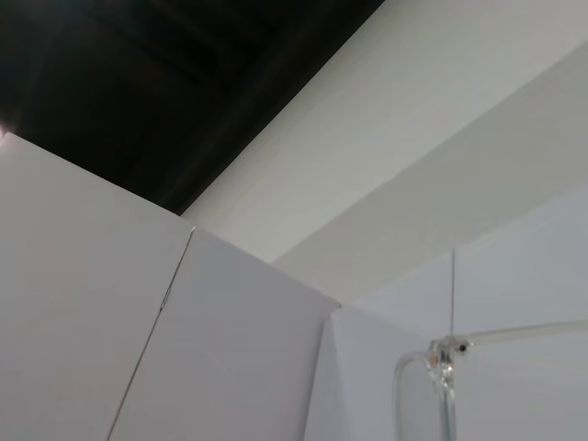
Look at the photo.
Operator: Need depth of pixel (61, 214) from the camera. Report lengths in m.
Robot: Pixel (61, 214) sits about 1.019m away.
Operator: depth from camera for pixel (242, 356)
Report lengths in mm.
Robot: About 1143mm.
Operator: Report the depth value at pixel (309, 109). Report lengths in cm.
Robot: I'd say 231.1cm.
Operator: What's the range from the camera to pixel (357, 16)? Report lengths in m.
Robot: Roughly 2.461m from the viewpoint.
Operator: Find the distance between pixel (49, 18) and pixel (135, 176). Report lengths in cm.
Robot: 106.6cm or so.
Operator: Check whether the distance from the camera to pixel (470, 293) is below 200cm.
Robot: yes
